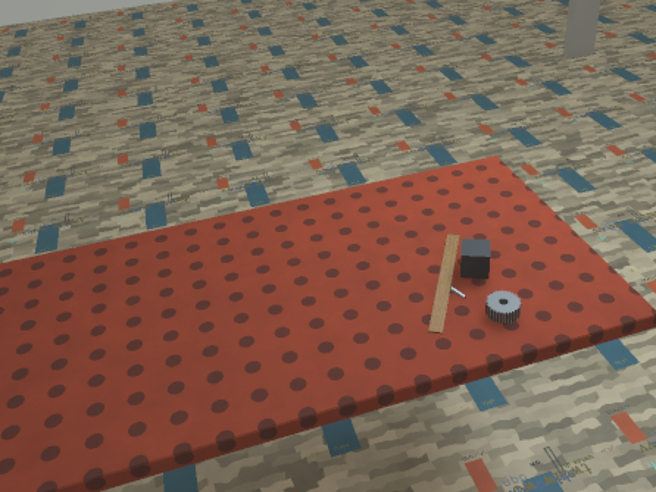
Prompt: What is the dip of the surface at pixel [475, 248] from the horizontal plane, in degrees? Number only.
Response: 1

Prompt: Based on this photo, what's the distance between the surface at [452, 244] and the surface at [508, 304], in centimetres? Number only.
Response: 20.1

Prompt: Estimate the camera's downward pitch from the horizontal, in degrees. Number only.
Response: 36

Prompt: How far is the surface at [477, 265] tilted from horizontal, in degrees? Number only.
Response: 90

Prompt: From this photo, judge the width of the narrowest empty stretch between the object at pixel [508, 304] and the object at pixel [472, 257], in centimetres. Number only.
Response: 5.6

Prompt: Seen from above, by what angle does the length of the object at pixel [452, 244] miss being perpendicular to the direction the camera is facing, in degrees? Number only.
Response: 75

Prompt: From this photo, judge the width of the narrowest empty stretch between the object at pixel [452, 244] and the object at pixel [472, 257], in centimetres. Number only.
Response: 1.0

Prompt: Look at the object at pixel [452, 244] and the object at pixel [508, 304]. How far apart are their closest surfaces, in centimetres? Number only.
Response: 6.1

